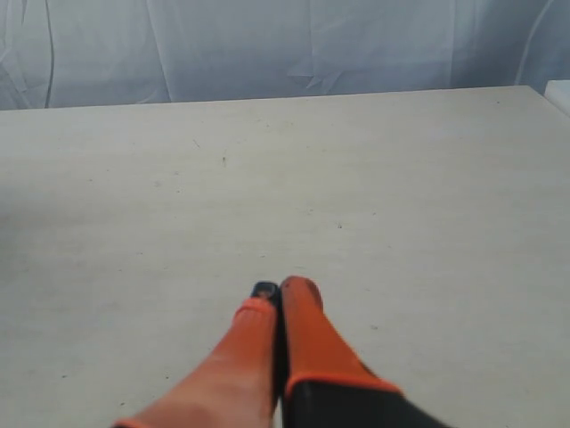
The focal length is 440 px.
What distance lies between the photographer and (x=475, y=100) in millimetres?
585

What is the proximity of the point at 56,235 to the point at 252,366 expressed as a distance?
39.3cm

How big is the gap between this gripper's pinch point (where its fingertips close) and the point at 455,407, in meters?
0.200

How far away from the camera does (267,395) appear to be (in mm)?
67

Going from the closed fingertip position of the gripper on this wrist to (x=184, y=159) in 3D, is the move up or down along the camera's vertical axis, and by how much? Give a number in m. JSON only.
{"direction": "up", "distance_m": 0.073}

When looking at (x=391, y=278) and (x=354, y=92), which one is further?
(x=354, y=92)

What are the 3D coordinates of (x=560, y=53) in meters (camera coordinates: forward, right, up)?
(0.661, 0.413, 0.212)

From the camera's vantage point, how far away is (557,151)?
1.561 ft

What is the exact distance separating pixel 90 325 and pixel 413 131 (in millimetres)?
400

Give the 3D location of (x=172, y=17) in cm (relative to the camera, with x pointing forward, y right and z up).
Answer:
(64.4, -16.3, 25.9)

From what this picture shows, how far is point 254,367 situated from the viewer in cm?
7.4

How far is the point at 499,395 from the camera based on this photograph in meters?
0.267

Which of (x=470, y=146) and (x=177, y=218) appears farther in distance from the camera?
(x=470, y=146)

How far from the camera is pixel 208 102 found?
627 mm

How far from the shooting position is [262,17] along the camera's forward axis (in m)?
0.640

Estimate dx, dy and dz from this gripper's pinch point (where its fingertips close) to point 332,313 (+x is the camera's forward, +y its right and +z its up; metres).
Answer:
(0.202, 0.036, -0.055)

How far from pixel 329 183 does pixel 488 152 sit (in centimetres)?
18.2

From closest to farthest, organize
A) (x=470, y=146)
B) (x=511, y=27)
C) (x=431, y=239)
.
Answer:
(x=431, y=239) < (x=470, y=146) < (x=511, y=27)

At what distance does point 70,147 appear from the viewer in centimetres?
54.5

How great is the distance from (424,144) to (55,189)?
1.339 feet

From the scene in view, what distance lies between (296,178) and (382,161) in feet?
0.321

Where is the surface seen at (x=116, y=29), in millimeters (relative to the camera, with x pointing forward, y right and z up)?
(658, -249, 245)

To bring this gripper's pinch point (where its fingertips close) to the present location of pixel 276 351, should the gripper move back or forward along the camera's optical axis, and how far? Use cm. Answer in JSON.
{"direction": "back", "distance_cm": 3.2}

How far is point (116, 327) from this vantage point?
12.76 inches

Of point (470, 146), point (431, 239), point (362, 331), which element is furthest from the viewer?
point (470, 146)

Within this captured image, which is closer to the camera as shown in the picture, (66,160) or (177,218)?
(177,218)

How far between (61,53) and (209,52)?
0.228 meters
